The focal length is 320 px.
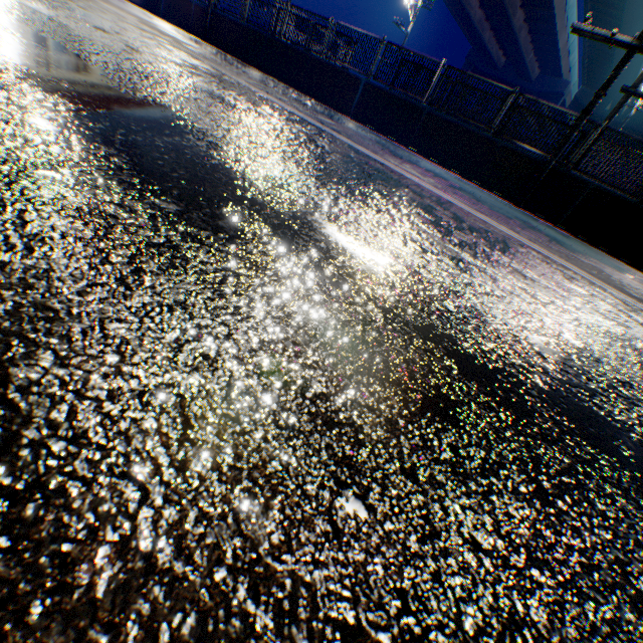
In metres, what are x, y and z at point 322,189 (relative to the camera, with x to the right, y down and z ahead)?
(0.00, -0.93, 2.27)

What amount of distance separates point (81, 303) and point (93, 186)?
2.08 ft

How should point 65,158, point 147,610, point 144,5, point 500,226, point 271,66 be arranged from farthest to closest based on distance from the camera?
point 144,5, point 271,66, point 500,226, point 65,158, point 147,610

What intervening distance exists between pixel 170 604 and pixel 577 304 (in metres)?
3.15

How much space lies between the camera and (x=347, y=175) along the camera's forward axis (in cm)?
306

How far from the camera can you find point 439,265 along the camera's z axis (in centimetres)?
193

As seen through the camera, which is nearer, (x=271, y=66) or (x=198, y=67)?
(x=198, y=67)

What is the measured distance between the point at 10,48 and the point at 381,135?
471 inches

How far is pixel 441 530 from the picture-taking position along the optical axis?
604 mm

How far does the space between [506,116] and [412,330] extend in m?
12.0

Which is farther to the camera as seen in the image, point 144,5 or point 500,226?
point 144,5

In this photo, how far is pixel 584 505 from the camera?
81 cm

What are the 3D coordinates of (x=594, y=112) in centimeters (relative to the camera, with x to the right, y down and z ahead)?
(3781, -2904, 4456)

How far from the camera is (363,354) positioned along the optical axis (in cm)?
94

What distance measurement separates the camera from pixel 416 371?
38.6 inches

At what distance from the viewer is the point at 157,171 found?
1394 mm

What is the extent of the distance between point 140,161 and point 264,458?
4.71 feet

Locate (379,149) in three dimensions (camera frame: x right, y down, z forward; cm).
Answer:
(124, -370, 689)

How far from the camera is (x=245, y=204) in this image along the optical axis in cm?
149

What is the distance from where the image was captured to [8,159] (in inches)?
39.9

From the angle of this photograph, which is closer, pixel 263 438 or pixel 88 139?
pixel 263 438

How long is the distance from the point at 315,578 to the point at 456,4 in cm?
5042

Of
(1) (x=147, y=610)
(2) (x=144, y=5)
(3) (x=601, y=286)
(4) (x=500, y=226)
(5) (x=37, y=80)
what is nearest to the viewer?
(1) (x=147, y=610)
